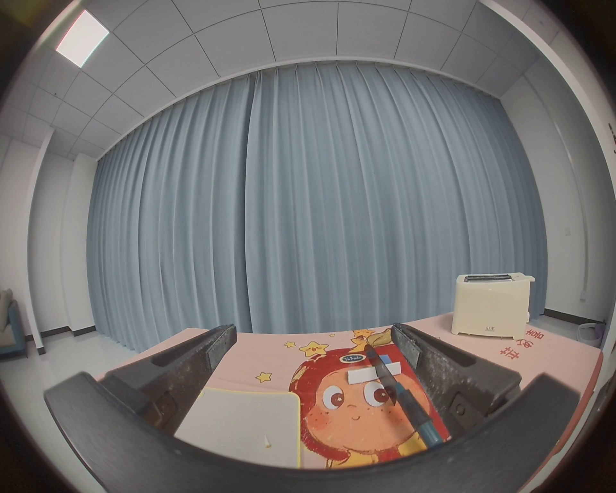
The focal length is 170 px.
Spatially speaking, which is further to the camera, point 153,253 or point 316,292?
point 153,253

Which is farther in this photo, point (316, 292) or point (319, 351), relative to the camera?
point (316, 292)

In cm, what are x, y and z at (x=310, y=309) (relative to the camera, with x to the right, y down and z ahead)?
(1.6, 39.8, 102.9)

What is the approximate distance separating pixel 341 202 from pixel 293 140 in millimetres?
585

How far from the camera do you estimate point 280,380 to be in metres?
0.306

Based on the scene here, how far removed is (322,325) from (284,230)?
25.98 inches

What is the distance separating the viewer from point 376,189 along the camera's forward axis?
3.327ft

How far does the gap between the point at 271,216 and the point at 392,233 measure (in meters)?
0.784

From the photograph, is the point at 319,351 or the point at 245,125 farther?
the point at 245,125

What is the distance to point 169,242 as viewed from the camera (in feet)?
3.761

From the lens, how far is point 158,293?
1134 mm

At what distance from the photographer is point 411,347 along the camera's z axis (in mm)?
63

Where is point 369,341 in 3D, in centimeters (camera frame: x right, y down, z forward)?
(18.1, 27.9, 44.1)

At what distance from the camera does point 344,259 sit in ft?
3.262

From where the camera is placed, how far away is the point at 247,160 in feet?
3.520

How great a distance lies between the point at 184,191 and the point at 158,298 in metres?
0.964

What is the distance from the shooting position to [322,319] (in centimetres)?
101.8
